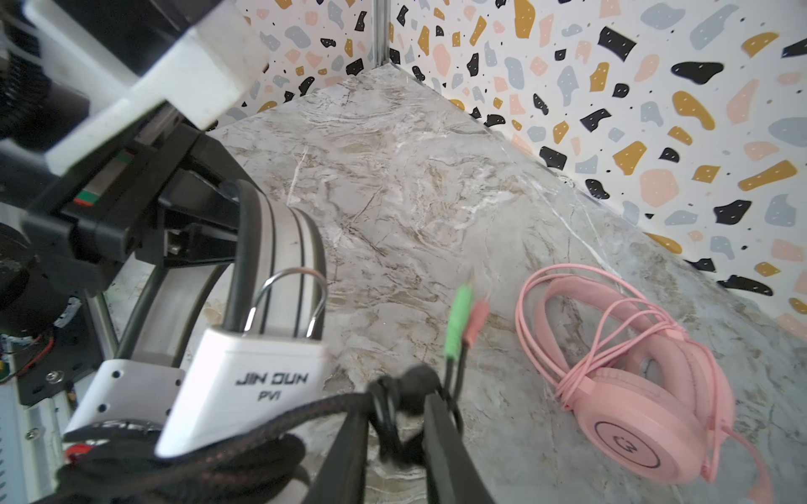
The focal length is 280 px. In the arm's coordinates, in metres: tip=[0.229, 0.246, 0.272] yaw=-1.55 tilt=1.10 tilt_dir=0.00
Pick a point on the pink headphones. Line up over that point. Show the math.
Pink headphones: at (633, 393)
Spot straight below the gripper: (394, 411)
Gap right in the image ≈ 0.229 m
Gap up in the image ≈ 0.038 m
Image right, in the arm's axes = (cos(yaw), sin(yaw)) = (cos(-1.55), sin(-1.55)) = (0.021, -1.000)
Image up, in the arm's axes = (-sin(yaw), cos(yaw)) = (1.000, 0.021)
Move = gap right × image right + gap up × image up = 0.229 × (0.021, -1.000) + 0.038 × (1.000, 0.021) = (0.043, -0.228) m
Goal = tip + move = (0.229, 0.246) + (0.043, -0.228) = (0.272, 0.018) m
Distance to move = √(0.043² + (-0.228)²) = 0.232 m
Lined up before moving (within 0.02 m)? 0.232 ≥ 0.02, so no
